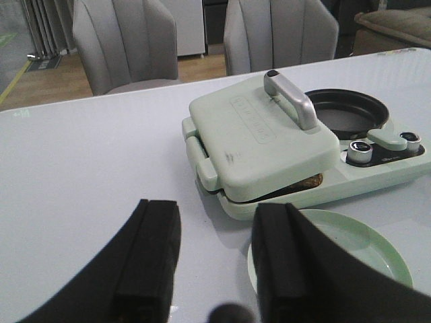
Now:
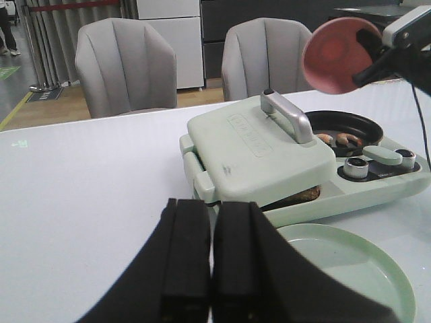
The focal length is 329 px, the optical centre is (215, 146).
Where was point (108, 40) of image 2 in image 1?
[106, 8]
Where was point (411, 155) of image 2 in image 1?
[416, 138]
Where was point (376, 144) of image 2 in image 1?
[381, 126]
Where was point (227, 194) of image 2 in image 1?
[230, 183]
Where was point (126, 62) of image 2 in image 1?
[125, 32]
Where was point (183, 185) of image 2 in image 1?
[186, 169]
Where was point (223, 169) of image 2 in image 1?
[226, 157]
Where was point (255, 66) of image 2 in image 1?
[258, 36]
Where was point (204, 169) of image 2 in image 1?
[207, 156]
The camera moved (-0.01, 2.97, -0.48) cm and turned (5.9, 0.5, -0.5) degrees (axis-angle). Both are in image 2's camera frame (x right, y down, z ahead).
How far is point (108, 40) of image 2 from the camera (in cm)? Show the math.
Same point in image 1: (106, 8)
Lens distortion: small
With the camera's turn undone = (106, 8) rotated by (-5.9, -0.5, 0.5) degrees = (108, 45)
Shift in y = 45 - 40 = 5 px, too small to triangulate
Depth by eye ≈ 165.8 cm
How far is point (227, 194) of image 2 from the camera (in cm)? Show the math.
Same point in image 1: (230, 183)
Lens distortion: small
With the camera's turn undone = (230, 183) rotated by (-5.9, -0.5, 0.5) degrees = (227, 218)
Shift in y = 218 - 194 = 24 px
Pixels from centre = 218 - 146 = 72 px
Depth = (focal length · move down - pixels from centre · move ahead) / shift = (329 · 2.97 - 72 · (-0.48)) / 24 = (977.13 - (-34.56)) / 24 = 1011.69 / 24 = 42.2 cm
